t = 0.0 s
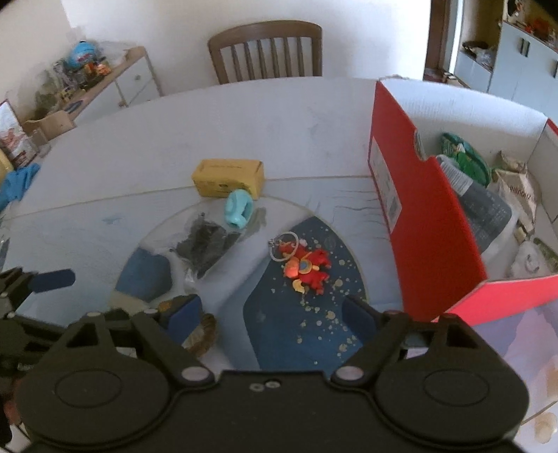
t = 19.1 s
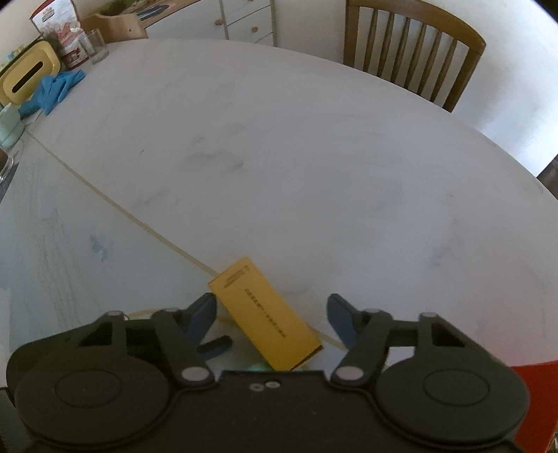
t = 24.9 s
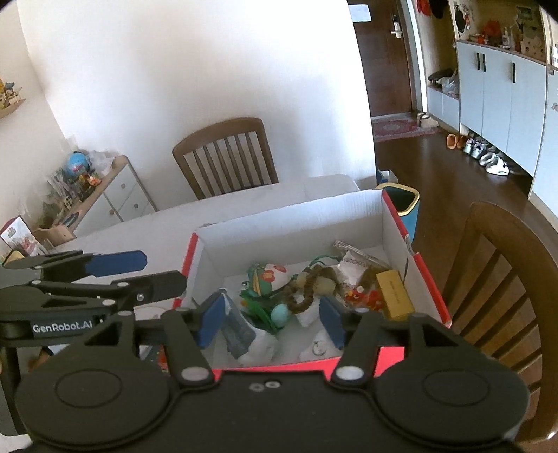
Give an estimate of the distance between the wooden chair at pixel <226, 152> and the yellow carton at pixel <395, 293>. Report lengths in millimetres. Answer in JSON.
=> {"result_mm": 1118}
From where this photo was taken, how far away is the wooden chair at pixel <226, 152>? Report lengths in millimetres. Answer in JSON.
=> {"result_mm": 1239}
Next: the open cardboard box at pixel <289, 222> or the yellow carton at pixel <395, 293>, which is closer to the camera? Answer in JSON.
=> {"result": "yellow carton"}
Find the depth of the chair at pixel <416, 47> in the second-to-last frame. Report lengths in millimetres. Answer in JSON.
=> {"result_mm": 637}
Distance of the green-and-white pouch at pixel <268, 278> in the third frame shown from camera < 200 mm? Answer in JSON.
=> {"result": false}
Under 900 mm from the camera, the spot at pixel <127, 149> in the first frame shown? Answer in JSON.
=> {"result": true}
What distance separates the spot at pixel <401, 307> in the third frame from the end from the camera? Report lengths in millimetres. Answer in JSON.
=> {"result_mm": 196}
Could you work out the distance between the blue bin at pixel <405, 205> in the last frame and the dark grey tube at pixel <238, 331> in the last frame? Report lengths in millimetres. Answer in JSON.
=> {"result_mm": 1150}
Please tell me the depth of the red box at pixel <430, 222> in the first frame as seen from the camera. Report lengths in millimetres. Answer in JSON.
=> {"result_mm": 149}
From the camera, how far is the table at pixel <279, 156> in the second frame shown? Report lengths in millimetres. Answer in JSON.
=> {"result_mm": 235}
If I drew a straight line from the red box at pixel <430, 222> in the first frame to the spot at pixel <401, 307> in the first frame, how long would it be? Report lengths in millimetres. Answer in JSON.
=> {"result_mm": 85}
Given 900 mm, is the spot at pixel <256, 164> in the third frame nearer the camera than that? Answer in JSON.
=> {"result": false}
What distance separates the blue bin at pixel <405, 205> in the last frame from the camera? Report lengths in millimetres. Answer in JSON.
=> {"result_mm": 1190}
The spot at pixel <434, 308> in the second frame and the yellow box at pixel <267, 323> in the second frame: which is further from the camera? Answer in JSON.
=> {"result": "spot at pixel <434, 308> in the second frame"}
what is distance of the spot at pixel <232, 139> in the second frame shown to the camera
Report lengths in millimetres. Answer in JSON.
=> {"result_mm": 247}
